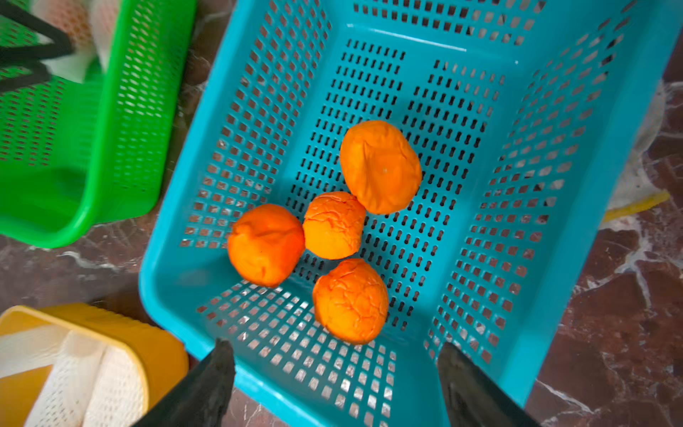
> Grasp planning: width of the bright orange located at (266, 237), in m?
0.064 m
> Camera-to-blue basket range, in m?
0.226 m
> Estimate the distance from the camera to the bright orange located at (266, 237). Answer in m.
0.207 m
